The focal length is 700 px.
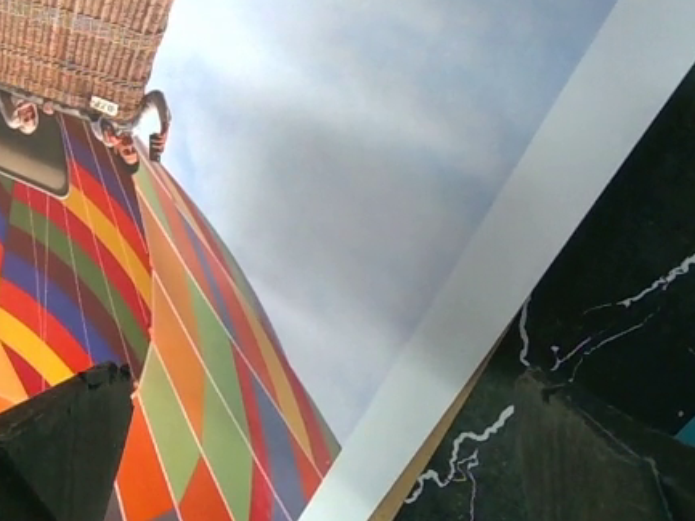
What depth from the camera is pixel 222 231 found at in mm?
186

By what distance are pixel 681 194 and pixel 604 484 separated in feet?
0.206

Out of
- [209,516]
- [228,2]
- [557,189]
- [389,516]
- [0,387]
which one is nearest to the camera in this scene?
[557,189]

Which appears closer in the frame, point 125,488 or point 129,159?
point 129,159

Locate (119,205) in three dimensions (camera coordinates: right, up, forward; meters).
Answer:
(-0.065, 0.015, 0.201)

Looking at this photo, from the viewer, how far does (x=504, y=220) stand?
0.144 m

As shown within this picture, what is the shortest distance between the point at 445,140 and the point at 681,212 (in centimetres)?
4.8

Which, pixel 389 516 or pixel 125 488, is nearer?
pixel 389 516

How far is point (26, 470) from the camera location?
0.099 metres

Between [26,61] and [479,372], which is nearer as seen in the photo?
[479,372]

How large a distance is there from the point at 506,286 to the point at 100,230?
124 millimetres

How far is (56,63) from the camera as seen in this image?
0.195 metres

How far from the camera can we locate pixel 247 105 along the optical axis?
0.169 metres

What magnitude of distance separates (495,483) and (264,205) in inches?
3.59

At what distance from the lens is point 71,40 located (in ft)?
0.622

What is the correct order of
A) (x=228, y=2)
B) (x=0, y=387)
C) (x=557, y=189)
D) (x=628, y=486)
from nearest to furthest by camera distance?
(x=628, y=486), (x=557, y=189), (x=228, y=2), (x=0, y=387)

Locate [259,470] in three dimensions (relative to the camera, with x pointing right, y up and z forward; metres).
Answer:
(-0.027, -0.064, 0.208)

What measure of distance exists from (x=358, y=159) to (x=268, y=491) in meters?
0.109

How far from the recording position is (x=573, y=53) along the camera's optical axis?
128 millimetres

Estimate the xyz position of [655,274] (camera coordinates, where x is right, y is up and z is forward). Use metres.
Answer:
(0.062, -0.003, 0.138)

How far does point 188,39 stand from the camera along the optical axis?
0.561 feet

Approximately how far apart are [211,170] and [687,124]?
0.111 m

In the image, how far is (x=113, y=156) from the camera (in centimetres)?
19.6
